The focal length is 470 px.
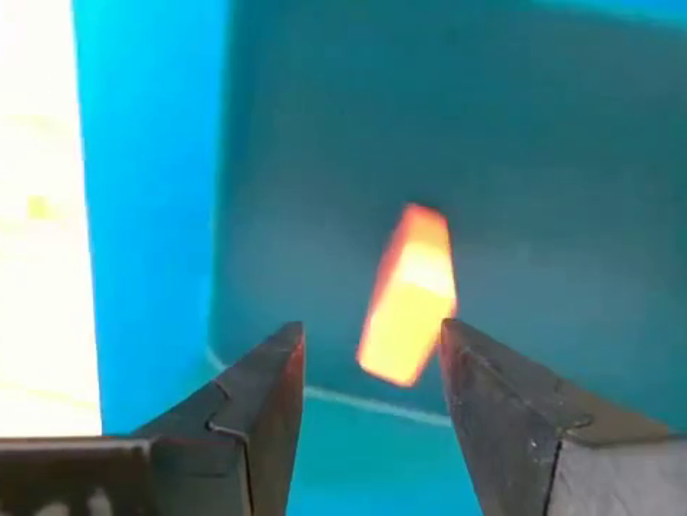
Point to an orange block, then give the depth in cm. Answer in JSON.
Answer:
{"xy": [408, 294], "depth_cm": 11.4}

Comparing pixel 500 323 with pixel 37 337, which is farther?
pixel 37 337

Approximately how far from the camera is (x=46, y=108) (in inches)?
6.89

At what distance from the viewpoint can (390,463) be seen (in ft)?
0.622

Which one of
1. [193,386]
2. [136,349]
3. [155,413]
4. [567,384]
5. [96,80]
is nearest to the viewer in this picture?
[567,384]

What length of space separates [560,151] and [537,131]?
0.011 m

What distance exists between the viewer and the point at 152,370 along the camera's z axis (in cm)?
16.6

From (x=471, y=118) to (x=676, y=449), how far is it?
5.30 inches

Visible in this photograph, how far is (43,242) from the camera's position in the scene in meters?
0.201

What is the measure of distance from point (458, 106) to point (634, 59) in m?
0.055

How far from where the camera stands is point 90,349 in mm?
223

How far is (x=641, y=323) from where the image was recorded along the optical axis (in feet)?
0.603

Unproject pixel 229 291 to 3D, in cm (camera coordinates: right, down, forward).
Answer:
(-4.9, 1.4, 19.8)

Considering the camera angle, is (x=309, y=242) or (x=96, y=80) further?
(x=309, y=242)

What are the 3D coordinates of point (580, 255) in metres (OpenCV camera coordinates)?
(0.089, -0.001, 0.175)

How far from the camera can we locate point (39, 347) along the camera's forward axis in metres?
0.227

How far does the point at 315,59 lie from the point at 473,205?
7.6 centimetres

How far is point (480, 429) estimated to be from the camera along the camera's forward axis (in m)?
0.085
